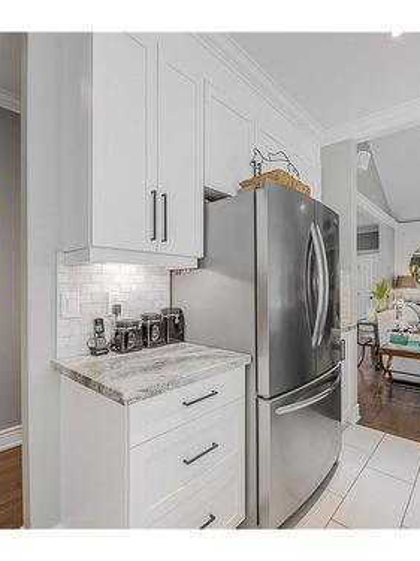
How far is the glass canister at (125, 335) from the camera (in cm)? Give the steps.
Edges: (125, 318), (125, 352)
Actual size ≈ 17.9 cm
Apparent size = 352 - 318 = 34 px
Focal length ≈ 300 px
Depth = focal length * actual size / apparent size = 300 * 17.9 / 34 = 157.9 cm
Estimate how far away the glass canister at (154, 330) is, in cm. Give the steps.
Edges: (152, 312), (152, 347)
Actual size ≈ 19.6 cm
Apparent size = 347 - 312 = 35 px
Depth = focal length * actual size / apparent size = 300 * 19.6 / 35 = 168.0 cm
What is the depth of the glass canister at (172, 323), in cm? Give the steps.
Edges: (171, 307), (176, 342)
Actual size ≈ 21.2 cm
Apparent size = sqrt((176 - 171)^2 + (342 - 307)^2) = 35 px
Depth = focal length * actual size / apparent size = 300 * 21.2 / 35 = 181.7 cm
